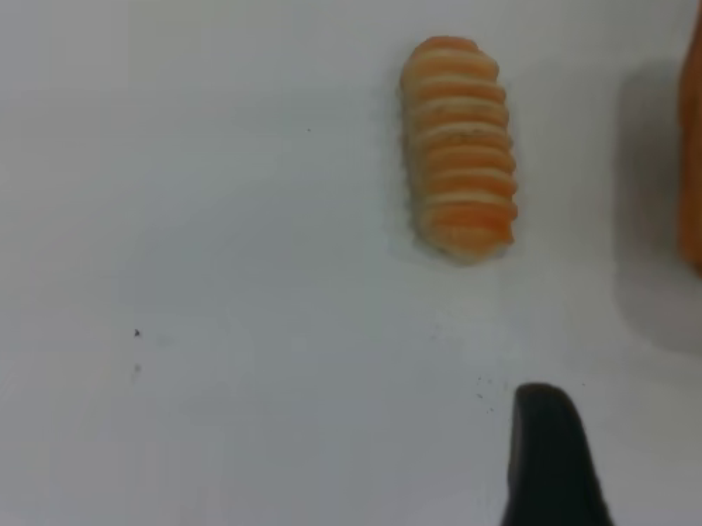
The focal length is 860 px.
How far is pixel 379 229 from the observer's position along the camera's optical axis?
514mm

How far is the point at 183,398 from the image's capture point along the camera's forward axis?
18.58 inches

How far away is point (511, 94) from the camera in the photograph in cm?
55.3

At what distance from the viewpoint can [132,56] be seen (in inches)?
21.71

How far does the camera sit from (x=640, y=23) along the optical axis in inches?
22.77

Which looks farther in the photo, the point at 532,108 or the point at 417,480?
the point at 532,108

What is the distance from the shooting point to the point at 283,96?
0.545 metres

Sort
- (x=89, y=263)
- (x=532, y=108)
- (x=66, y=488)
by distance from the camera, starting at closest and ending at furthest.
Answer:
(x=66, y=488), (x=89, y=263), (x=532, y=108)

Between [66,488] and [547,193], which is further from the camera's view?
[547,193]

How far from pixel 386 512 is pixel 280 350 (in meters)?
0.104

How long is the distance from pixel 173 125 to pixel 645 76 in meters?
0.307

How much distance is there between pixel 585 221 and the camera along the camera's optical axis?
522 mm

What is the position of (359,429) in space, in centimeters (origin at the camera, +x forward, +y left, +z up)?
(46.9, -0.5, -9.1)

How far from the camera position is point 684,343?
19.48 inches

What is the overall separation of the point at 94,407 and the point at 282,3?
284 mm

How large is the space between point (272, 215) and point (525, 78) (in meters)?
0.191

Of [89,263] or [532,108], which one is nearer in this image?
[89,263]

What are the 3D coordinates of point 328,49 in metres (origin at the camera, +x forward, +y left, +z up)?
(0.560, 0.015, 0.139)

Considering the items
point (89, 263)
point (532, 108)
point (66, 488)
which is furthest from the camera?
point (532, 108)

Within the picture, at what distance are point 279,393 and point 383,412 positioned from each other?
0.190 ft

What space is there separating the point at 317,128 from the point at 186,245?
0.360ft

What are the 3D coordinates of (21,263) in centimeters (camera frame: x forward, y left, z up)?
(49.7, 18.4, 0.0)

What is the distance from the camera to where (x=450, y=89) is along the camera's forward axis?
51.0 centimetres
